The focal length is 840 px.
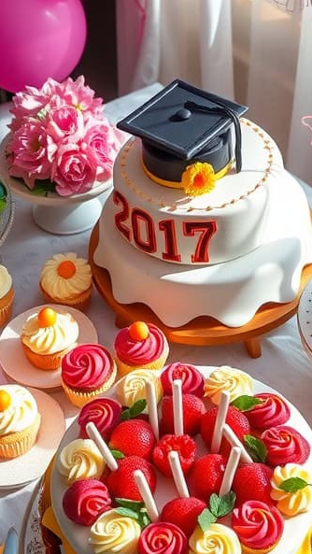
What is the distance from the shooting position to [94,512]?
3.21 ft

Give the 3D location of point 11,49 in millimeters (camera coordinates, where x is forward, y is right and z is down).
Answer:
(1752, -299, -473)

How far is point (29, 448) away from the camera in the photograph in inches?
49.6

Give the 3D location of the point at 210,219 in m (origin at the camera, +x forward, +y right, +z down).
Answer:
(1.26, 0.08, -0.09)

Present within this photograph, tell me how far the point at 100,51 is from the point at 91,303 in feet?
4.43

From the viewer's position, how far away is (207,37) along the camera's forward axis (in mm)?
2038

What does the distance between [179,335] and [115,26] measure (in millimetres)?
1467

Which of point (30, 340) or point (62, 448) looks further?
point (30, 340)

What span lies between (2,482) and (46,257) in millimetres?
494

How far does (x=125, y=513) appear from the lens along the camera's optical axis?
976mm

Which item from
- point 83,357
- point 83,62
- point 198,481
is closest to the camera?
point 198,481

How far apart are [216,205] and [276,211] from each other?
0.39ft

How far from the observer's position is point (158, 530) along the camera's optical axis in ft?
3.10

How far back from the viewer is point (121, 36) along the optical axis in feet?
7.44

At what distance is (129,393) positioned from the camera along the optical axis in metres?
1.11

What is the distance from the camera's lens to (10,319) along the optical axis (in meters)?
1.48

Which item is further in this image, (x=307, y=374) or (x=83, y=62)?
(x=83, y=62)

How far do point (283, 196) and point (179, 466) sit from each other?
548 mm

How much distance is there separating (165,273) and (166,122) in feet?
0.76

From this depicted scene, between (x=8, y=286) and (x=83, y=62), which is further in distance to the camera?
(x=83, y=62)

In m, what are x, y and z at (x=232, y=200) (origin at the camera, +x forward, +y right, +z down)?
(1.28, 0.12, -0.12)

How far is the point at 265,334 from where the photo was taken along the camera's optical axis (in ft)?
4.64

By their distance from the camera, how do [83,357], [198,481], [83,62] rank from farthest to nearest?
[83,62] → [83,357] → [198,481]
